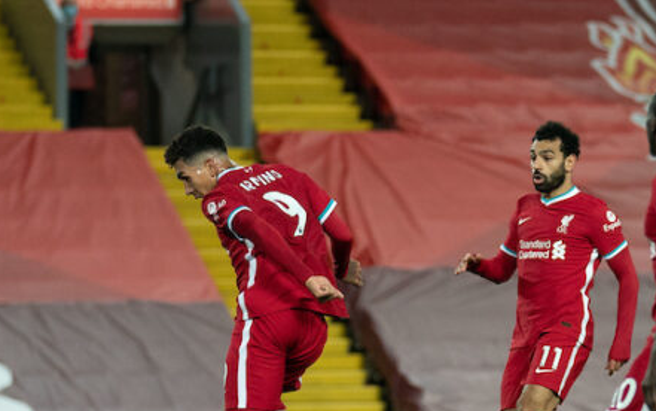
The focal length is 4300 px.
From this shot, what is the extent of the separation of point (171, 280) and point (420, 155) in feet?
14.4

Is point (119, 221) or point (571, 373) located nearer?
point (571, 373)

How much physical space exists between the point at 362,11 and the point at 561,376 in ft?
78.1

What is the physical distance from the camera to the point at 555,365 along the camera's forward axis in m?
20.9

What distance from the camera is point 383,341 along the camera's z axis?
36.4 meters

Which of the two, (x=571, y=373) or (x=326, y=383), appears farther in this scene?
(x=326, y=383)

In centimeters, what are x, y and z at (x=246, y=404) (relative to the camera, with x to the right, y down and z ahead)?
(-33, 81, 1756)

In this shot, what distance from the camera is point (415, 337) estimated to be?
36.5m

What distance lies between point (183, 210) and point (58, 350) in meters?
6.25

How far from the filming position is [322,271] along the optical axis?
1809 cm

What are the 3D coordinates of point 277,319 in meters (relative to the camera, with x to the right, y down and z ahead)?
(-0.21, 0.47, 17.69)

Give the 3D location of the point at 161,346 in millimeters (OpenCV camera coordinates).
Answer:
(-1384, 1168, 35716)

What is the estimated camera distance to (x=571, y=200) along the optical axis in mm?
20815

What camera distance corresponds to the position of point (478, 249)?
38.8 meters

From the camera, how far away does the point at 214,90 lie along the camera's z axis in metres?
43.3

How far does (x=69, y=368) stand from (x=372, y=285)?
3525mm

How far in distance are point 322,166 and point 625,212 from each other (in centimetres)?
284

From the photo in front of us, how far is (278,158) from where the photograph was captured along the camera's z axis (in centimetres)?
4041

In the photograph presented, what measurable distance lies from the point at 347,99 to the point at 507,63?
168cm

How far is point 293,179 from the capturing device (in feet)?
59.7
